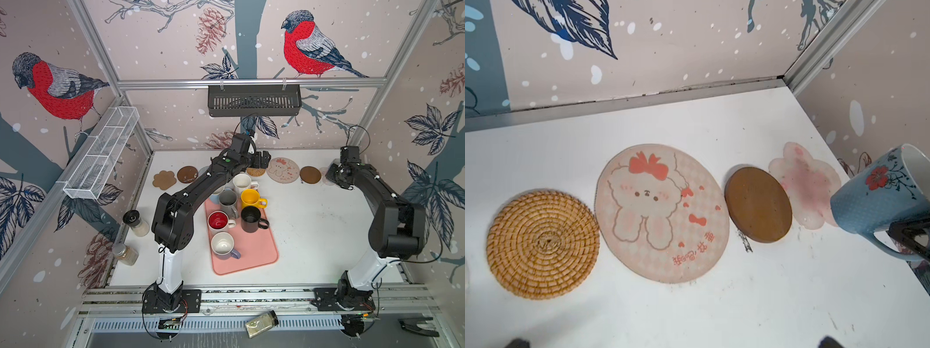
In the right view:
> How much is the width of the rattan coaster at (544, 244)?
0.108 m
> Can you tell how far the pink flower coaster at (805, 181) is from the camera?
0.499 m
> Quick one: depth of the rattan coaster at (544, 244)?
0.304 m
